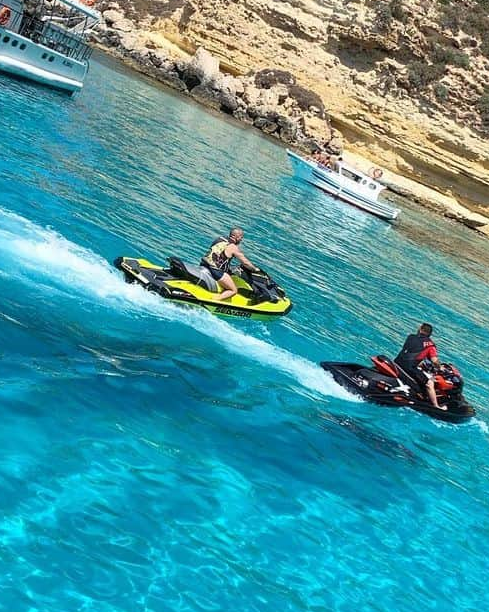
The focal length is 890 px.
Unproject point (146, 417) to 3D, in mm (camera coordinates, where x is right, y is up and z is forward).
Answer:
(-1314, -1470, 12048)

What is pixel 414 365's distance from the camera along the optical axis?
17042 millimetres

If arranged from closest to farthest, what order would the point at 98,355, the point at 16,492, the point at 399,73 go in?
the point at 16,492
the point at 98,355
the point at 399,73

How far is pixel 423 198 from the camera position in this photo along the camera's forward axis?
5430 cm

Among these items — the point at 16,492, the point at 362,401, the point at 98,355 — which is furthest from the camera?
the point at 362,401

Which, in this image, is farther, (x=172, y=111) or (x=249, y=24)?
(x=249, y=24)

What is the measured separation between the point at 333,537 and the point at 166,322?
5932 millimetres

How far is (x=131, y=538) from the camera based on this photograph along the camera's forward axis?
30.5 ft

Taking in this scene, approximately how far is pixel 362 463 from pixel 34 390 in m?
5.26

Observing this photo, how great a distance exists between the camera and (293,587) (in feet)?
31.9

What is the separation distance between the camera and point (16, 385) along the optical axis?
11.3 m

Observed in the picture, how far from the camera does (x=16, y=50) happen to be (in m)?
37.2

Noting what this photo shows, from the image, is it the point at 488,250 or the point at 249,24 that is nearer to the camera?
the point at 488,250

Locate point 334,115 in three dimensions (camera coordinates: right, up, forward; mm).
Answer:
(5844, 12412, 56712)

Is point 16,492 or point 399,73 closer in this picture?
point 16,492

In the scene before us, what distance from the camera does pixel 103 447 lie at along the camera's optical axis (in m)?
10.8

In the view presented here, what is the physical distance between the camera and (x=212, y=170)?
34.2m

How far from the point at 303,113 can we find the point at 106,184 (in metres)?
33.4

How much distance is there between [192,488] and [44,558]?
8.77ft

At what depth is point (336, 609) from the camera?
9.68 metres

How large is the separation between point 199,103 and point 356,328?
3769 cm

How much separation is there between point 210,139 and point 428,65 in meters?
21.0

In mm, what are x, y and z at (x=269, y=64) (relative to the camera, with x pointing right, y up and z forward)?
(1659, 16060, 57651)
